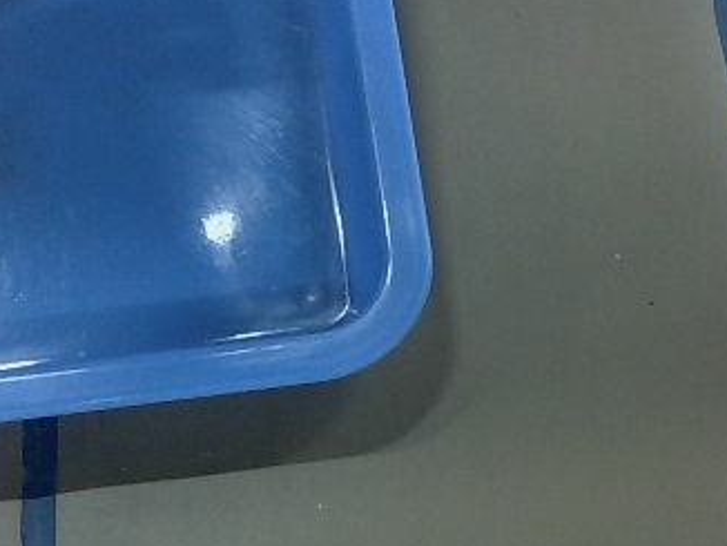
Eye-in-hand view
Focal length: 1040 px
range offset the surface at column 235, row 148 behind the surface at column 420, row 215: 4.7 cm
range offset the surface at column 181, row 65 behind the surface at column 447, row 397: 4.9 cm
camera depth of the surface at column 3, row 290: 33.5 cm
d(the surface at column 150, row 128, the surface at column 710, row 348): 19.8 cm
the surface at column 710, row 348 z distance from camera: 32.1 cm
camera-to-surface at column 150, row 128 distance: 35.7 cm
